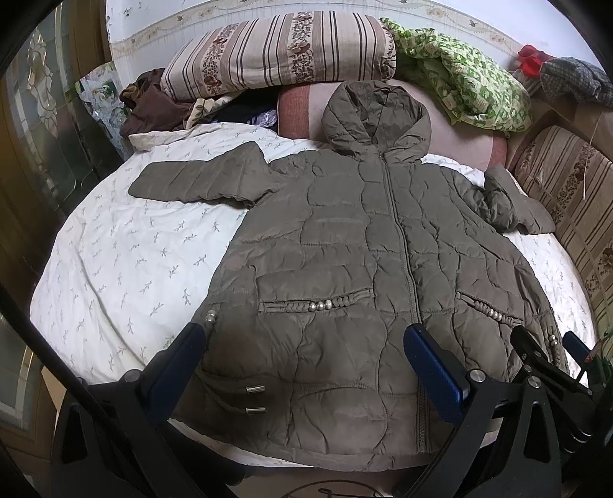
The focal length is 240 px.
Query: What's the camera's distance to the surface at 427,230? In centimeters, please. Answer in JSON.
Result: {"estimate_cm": 35.9}
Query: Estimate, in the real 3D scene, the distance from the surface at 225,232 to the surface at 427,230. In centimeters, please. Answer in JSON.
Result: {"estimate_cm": 34.4}
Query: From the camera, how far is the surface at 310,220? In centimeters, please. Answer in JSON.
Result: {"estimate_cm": 36.3}
